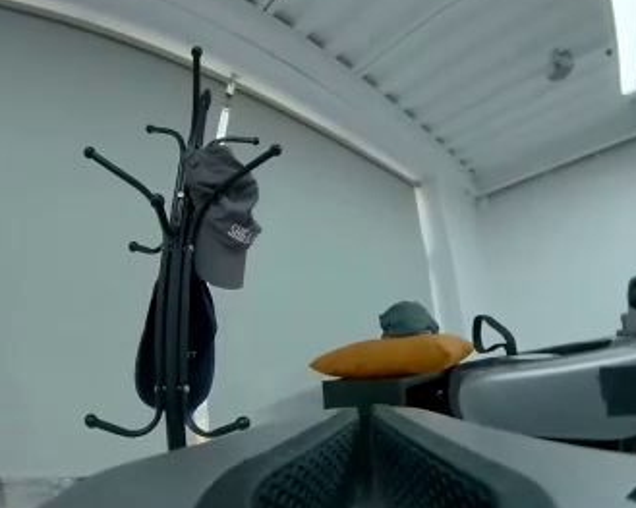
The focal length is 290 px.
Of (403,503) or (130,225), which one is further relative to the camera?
(130,225)

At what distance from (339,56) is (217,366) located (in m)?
1.906

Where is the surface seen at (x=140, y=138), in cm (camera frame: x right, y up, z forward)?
(-74.6, 48.3, 112.0)

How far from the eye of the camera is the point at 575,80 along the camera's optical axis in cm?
153.3

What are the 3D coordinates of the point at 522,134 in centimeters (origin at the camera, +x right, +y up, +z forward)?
(186.7, 117.3, 222.9)

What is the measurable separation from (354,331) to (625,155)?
299.5 cm

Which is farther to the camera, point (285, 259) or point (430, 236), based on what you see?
point (430, 236)

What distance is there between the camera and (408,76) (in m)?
1.845

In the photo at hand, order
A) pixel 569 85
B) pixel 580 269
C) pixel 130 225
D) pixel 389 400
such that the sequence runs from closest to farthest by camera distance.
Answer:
pixel 389 400 → pixel 130 225 → pixel 569 85 → pixel 580 269

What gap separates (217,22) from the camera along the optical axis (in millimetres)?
1265

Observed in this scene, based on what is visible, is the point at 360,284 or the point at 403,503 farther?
the point at 360,284

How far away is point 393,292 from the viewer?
188.0cm

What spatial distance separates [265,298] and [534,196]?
2800 millimetres

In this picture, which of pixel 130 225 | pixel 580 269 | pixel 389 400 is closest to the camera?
pixel 389 400

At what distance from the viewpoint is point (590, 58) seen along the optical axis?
51.89 inches

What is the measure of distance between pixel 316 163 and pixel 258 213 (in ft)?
1.921

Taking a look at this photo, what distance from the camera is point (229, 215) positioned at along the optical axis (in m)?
0.539

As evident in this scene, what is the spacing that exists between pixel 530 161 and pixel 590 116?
2.450 feet

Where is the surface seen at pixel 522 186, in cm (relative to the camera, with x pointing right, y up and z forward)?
(211.9, 75.7, 257.6)

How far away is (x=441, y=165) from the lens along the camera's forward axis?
2494 mm

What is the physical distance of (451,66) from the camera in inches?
67.39

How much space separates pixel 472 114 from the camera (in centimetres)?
212.0

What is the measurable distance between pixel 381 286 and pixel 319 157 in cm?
91.5
